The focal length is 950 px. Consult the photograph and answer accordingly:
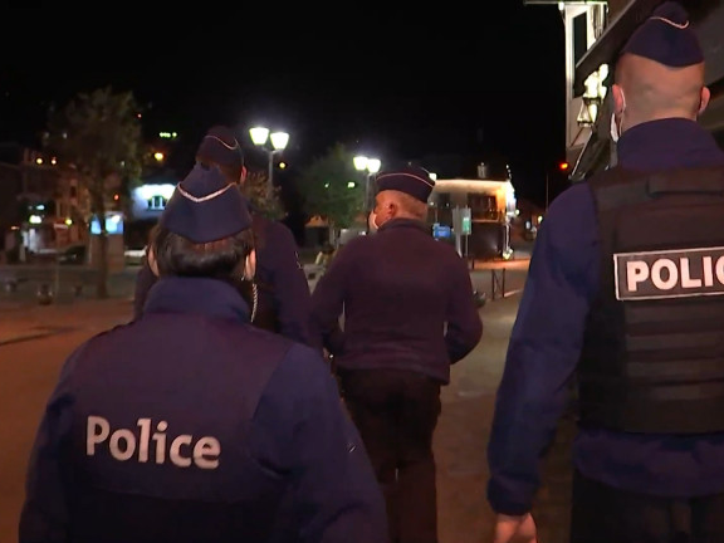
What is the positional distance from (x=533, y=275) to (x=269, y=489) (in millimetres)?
887

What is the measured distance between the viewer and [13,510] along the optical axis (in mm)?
6653

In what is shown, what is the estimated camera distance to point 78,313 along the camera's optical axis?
906 inches

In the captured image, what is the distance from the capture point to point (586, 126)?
20.0m

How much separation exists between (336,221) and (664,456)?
59202 millimetres

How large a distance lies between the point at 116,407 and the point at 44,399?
32.0 feet

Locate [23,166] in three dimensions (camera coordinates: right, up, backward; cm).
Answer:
(-2711, 841, -7775)

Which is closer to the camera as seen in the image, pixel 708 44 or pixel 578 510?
pixel 578 510

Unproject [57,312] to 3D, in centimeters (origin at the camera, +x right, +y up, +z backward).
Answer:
(-733, -98, -2333)

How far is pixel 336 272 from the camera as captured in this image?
462 centimetres

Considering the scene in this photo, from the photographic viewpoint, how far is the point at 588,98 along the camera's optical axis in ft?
52.5

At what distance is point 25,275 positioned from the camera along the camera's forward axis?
135ft

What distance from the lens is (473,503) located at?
6.54 metres

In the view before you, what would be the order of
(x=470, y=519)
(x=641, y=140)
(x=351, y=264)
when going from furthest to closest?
(x=470, y=519), (x=351, y=264), (x=641, y=140)

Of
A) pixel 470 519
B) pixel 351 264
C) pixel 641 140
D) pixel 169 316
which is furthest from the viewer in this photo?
pixel 470 519

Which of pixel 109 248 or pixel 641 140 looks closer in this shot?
pixel 641 140

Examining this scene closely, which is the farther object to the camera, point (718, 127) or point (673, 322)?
point (718, 127)

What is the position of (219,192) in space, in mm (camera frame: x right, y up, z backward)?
(-321, 177, -2170)

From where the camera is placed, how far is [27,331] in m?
18.9

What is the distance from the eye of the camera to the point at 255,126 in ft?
70.2

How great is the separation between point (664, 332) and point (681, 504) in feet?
1.38

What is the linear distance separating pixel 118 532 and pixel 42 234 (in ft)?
234

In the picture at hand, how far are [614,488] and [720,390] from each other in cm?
36
